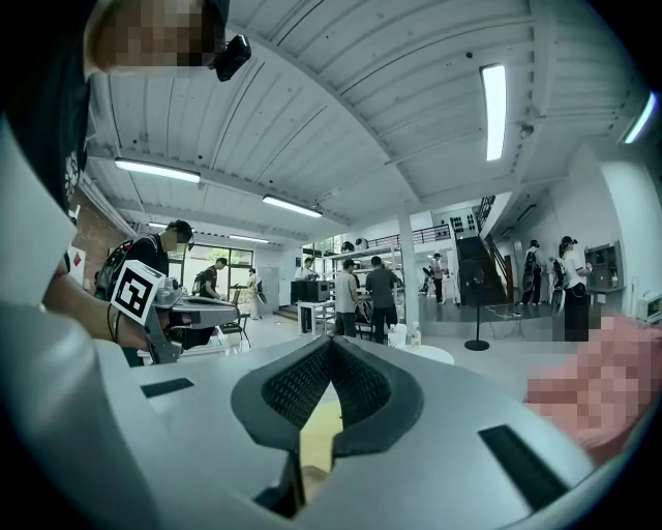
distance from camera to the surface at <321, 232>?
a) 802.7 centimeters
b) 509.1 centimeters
b
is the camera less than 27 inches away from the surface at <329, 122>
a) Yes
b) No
b
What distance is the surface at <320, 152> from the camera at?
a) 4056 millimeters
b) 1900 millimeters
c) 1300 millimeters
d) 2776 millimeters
b
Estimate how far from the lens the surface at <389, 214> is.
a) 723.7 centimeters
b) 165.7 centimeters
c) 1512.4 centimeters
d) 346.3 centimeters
d
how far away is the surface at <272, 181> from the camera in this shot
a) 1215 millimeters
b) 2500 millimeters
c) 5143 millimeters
b
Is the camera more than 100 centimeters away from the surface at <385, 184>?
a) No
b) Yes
b
